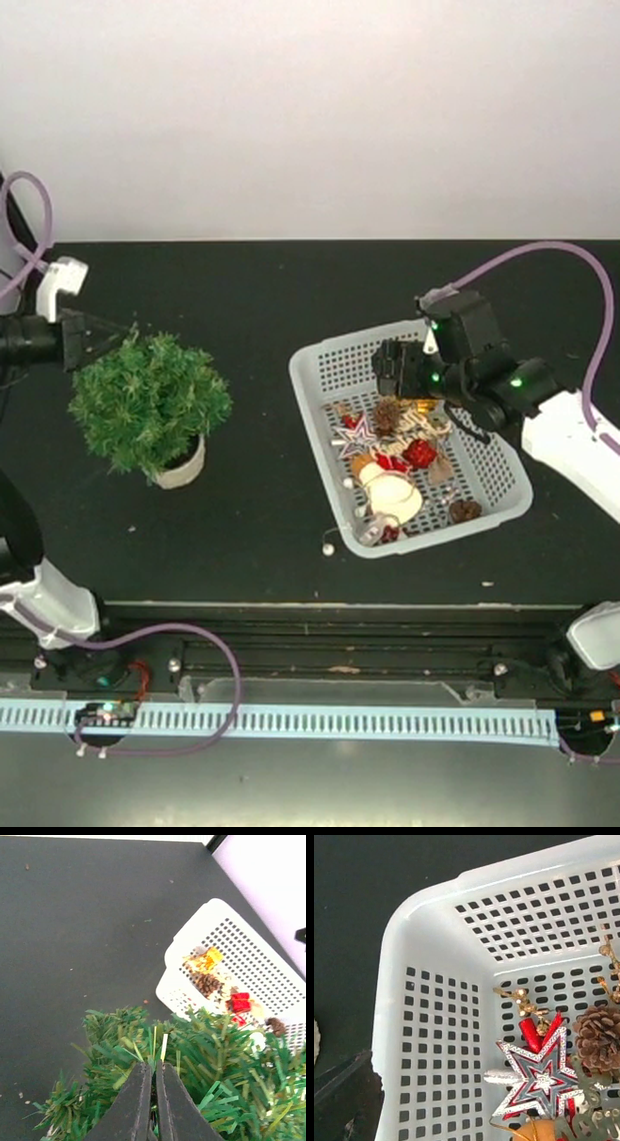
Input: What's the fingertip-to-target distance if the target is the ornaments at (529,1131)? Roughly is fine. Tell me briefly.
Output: Around 8 inches, I'd say.
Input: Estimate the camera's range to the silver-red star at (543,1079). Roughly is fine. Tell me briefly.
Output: It's roughly 11 inches from the lens.
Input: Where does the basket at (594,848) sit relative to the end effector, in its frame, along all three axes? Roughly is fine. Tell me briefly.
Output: Head 2 inches right, 1 inch up and 6 inches forward.
